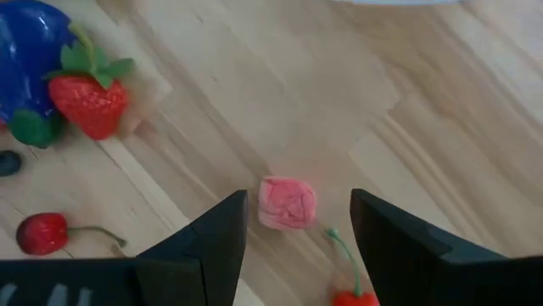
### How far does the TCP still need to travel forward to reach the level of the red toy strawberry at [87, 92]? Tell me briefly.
38 mm forward.

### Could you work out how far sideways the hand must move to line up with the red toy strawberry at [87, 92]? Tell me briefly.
Looks like 102 mm left.

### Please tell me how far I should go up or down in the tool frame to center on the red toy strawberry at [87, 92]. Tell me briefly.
Moving 38 mm up aligns it.

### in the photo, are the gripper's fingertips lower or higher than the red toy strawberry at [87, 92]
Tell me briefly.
The gripper's fingertips are lower in the photo.

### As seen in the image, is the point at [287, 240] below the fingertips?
Yes.

